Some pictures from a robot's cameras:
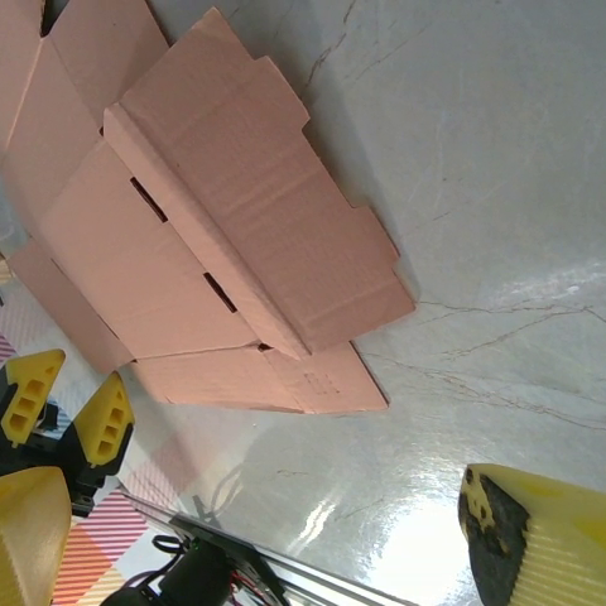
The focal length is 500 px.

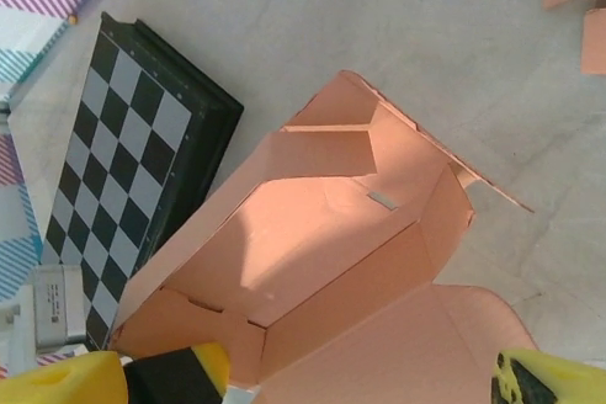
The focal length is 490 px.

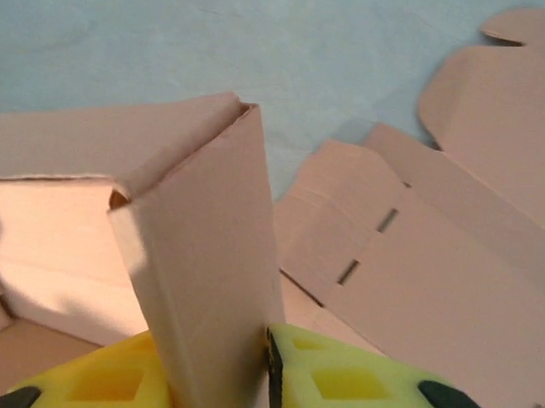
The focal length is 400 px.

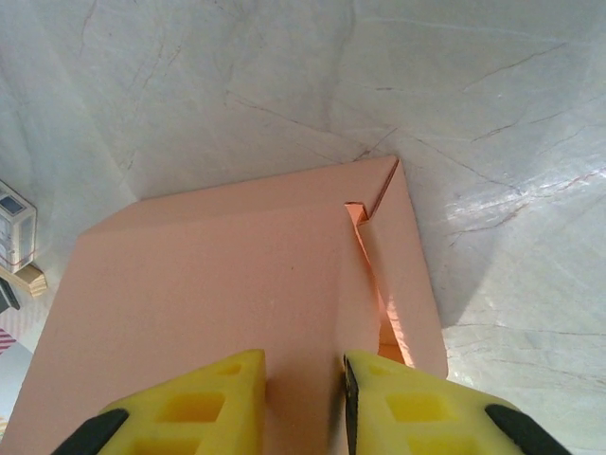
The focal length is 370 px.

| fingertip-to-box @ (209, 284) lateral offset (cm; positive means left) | 3.1 |
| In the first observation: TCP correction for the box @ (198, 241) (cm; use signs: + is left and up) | (2.0, 1.9) |
